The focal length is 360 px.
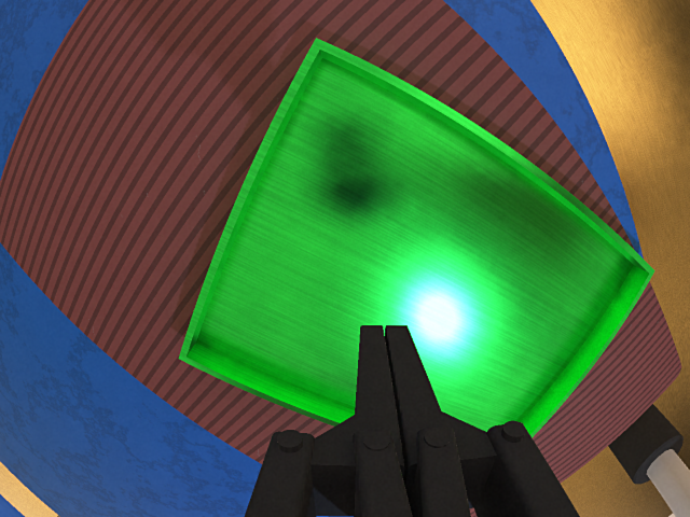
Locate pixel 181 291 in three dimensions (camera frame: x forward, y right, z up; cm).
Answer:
(22.1, -10.9, -2.2)

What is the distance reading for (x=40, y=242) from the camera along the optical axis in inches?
8.27

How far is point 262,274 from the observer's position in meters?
0.21

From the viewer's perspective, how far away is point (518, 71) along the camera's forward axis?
6.97 inches

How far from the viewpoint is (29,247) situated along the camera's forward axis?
0.21 metres

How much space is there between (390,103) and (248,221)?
0.10 metres

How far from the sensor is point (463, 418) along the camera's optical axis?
25.3cm

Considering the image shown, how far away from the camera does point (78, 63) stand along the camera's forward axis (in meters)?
0.17

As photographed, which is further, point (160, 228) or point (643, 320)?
point (643, 320)

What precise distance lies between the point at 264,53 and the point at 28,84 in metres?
0.19

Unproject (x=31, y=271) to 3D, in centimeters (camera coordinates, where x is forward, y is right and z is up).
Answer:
(21.8, -26.1, -1.1)

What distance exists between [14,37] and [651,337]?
0.60 meters

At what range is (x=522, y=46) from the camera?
17.2 cm

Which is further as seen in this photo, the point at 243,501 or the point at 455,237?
the point at 243,501

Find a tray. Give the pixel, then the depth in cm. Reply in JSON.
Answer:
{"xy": [409, 249], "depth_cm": 20.9}

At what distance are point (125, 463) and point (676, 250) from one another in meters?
1.75

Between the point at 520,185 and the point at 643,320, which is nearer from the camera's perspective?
the point at 520,185

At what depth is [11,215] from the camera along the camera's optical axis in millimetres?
202
